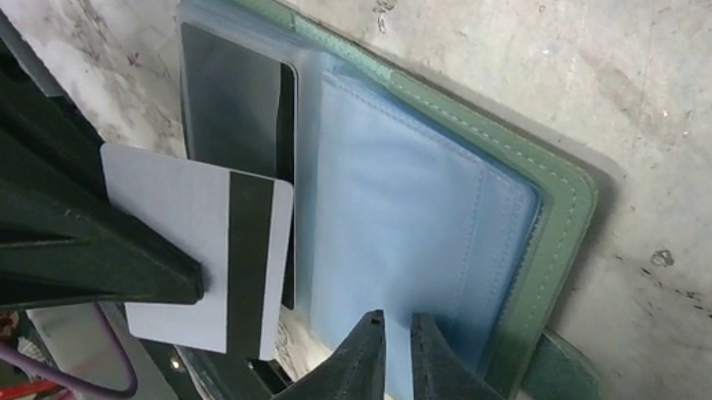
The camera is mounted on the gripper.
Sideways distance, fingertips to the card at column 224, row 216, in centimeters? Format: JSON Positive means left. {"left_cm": 5.3}
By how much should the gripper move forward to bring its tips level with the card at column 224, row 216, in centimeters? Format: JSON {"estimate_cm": 3.3}
